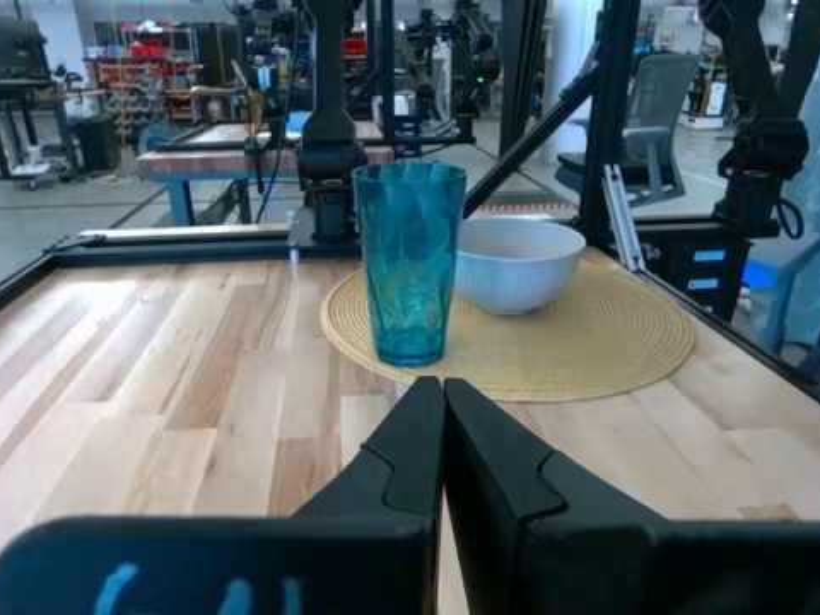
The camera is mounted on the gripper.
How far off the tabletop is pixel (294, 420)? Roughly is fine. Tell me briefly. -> Measured up from the tabletop, pixel (294, 420) is at 0 cm.
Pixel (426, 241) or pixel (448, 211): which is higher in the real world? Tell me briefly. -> The one that's higher is pixel (448, 211).
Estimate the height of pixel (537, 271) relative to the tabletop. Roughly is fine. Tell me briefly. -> Relative to the tabletop, the height of pixel (537, 271) is 6 cm.
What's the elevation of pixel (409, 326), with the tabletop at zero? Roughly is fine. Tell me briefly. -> Relative to the tabletop, the height of pixel (409, 326) is 4 cm.
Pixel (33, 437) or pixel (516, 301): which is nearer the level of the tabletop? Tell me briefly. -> The one that's lower is pixel (33, 437).
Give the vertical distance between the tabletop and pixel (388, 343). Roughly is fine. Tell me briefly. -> Pixel (388, 343) is 2 cm above the tabletop.
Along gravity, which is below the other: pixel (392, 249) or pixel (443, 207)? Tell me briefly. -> Of pixel (392, 249) and pixel (443, 207), pixel (392, 249) is lower.
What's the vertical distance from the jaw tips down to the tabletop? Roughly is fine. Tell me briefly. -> The fingertips are 19 cm off the tabletop.
